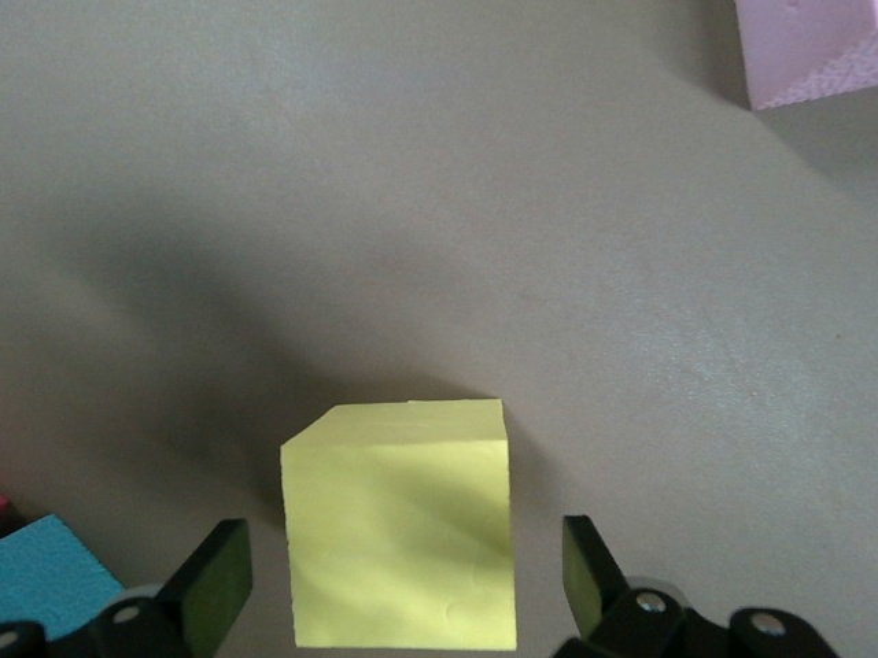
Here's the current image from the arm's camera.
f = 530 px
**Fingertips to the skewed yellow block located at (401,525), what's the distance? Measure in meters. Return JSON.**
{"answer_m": 0.018}

